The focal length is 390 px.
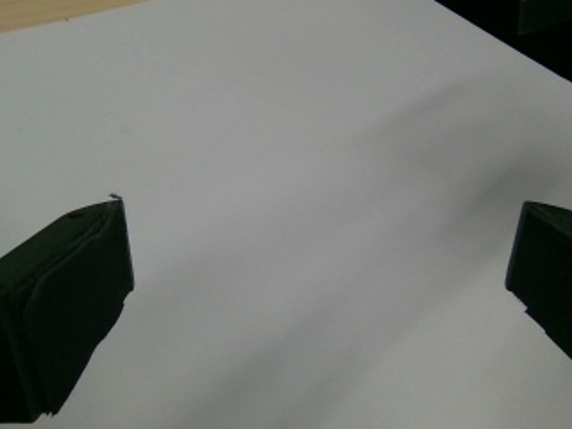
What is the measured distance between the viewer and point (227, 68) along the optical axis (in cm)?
32.7

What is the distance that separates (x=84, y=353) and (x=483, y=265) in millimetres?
242

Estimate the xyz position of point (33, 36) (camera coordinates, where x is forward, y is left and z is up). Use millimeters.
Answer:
(310, 200, 141)

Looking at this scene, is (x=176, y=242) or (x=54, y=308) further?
(x=176, y=242)

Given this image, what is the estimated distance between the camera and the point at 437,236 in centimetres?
25.7

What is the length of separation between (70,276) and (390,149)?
268mm

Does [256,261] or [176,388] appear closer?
[176,388]

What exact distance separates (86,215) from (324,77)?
0.295 metres

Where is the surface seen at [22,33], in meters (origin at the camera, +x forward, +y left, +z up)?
(0.310, 0.209, 0.144)

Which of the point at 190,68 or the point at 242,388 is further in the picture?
the point at 190,68

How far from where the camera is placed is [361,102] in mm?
330

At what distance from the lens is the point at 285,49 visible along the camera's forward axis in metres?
0.359

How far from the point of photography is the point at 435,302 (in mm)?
227

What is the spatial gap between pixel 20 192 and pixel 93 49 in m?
0.148

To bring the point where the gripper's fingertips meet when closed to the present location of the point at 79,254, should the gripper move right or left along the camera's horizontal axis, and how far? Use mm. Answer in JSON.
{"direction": "left", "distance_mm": 51}

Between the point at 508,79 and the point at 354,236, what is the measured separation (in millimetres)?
292

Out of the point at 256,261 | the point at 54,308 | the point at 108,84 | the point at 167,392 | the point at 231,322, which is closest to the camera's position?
the point at 54,308

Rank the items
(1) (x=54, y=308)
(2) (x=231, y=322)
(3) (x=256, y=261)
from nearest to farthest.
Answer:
1. (1) (x=54, y=308)
2. (2) (x=231, y=322)
3. (3) (x=256, y=261)

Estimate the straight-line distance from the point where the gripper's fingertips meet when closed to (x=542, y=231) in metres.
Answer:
0.052

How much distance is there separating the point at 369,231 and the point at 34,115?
0.772ft

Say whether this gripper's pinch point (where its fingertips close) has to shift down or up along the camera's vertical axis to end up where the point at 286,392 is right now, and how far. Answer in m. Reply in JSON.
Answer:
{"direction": "down", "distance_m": 0.083}

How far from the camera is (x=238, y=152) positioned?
272mm

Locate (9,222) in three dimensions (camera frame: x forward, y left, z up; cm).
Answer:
(21.3, 15.0, -0.4)

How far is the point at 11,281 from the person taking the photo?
0.199 ft

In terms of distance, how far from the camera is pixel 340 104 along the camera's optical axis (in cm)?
32.4

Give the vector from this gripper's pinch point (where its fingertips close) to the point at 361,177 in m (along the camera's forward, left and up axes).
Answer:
(0.167, -0.042, 0.028)

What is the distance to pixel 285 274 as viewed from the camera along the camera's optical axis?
0.222 metres
